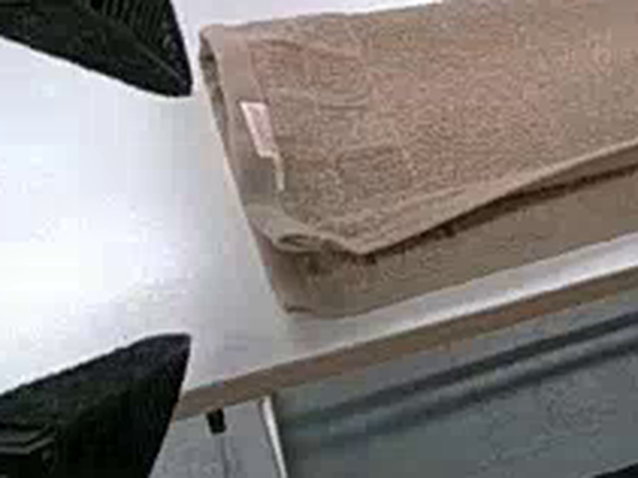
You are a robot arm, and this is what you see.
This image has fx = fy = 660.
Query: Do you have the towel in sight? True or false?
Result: True.
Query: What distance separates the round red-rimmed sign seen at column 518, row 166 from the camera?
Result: I don't see a round red-rimmed sign.
